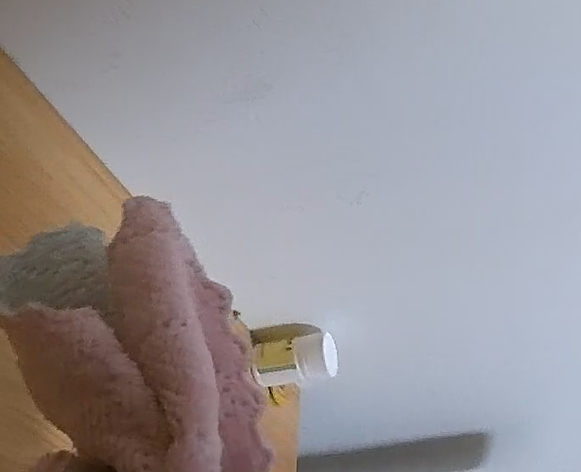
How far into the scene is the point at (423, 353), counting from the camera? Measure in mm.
I'd estimate 590 mm.
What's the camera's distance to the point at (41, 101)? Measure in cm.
Somewhere near 34.0 cm.
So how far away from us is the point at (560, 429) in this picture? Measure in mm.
Around 732 mm.
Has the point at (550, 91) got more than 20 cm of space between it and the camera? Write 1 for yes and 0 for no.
1
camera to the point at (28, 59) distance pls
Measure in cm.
That's 32.3 cm.
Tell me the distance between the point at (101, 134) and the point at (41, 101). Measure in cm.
Approximately 4.4 cm.
